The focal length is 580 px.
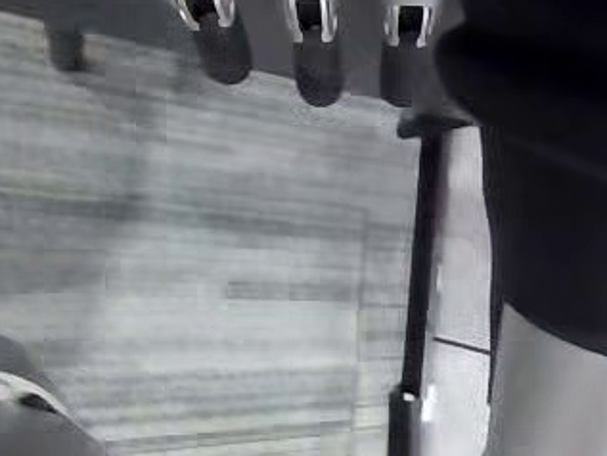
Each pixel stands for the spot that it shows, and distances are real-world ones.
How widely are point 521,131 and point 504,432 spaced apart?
0.054 meters

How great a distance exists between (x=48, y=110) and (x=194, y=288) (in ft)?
0.702

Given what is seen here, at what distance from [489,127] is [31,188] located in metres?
0.571

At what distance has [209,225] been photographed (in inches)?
25.02

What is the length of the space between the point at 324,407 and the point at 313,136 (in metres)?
0.308

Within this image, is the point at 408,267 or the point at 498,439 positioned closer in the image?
the point at 498,439

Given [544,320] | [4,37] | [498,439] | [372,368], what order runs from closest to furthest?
[544,320] → [498,439] → [4,37] → [372,368]

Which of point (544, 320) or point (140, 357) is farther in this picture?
point (140, 357)

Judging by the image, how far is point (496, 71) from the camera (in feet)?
0.214

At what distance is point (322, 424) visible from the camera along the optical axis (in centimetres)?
68.4

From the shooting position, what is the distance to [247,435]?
65.2 cm

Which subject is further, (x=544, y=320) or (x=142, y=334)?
(x=142, y=334)

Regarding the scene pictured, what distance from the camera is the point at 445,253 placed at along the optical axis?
71.5cm

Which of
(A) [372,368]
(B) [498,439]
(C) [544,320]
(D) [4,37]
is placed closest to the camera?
(C) [544,320]

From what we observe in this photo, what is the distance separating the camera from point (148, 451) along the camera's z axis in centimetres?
61.6

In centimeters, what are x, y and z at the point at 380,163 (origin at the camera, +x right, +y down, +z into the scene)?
(9.5, -7.9, 71.2)

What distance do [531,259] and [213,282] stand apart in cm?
57.8

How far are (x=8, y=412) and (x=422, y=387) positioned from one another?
587 mm

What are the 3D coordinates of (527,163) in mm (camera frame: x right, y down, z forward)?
(27, -8, 67)

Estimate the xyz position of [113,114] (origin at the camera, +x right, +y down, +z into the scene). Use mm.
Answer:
(-178, -112, 602)

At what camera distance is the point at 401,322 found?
724mm

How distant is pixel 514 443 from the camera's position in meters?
0.091

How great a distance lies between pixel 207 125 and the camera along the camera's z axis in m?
0.634
